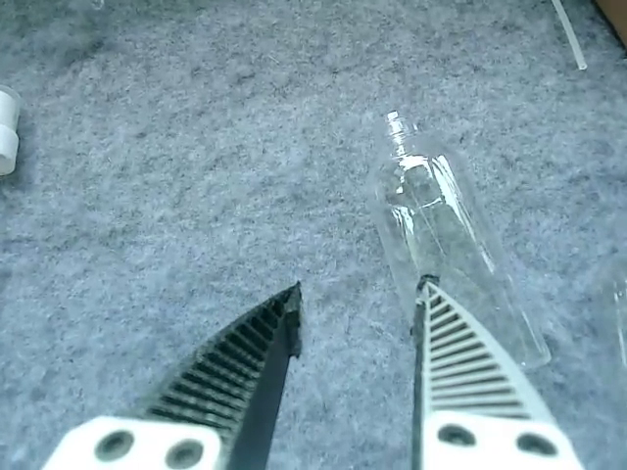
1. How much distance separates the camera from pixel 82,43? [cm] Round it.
24 cm.
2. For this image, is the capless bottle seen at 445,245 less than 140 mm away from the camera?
No.
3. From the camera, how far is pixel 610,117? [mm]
211 mm.
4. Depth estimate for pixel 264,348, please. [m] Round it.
0.11 m.
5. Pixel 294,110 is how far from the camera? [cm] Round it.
22 cm.
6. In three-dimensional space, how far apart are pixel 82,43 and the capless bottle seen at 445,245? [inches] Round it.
9 in.
